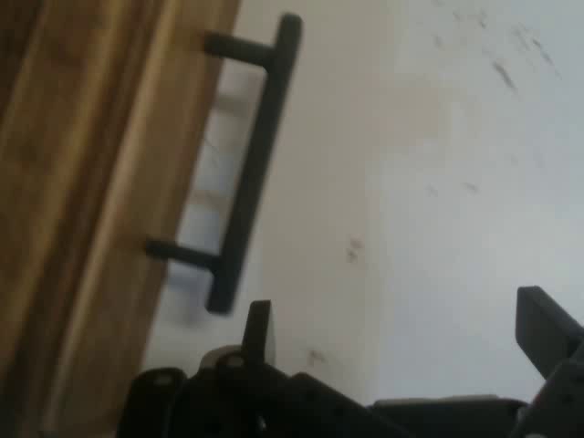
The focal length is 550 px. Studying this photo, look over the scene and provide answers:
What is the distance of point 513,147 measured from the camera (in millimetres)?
383

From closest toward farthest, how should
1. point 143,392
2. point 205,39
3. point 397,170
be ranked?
point 143,392 < point 205,39 < point 397,170

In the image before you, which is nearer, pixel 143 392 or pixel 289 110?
pixel 143 392

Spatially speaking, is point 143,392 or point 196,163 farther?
point 196,163

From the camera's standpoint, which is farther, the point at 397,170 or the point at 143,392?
the point at 397,170

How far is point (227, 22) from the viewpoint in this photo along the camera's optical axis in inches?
14.95

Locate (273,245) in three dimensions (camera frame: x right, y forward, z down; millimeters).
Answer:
(-13, 374, 18)

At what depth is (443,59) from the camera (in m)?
0.397

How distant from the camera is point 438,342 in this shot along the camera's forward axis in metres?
0.359

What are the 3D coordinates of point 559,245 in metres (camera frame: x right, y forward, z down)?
(0.177, 0.369, 0.018)

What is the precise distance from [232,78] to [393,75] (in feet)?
0.379

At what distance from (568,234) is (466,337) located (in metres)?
0.098

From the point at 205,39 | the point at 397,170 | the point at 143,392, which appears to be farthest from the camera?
the point at 397,170

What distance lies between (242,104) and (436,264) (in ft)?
0.573

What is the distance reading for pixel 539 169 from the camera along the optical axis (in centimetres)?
38.0

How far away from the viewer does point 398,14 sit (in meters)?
0.404

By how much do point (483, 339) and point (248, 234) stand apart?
0.554 feet

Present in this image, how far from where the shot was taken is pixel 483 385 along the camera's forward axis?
0.353 meters

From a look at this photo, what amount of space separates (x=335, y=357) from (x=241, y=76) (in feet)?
0.679

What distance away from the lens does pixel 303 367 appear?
0.358 meters

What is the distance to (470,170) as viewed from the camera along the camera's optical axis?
0.381 m

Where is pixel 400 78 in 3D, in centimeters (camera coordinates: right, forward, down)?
(7.7, 39.5, -10.0)

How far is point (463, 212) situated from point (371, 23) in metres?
0.152
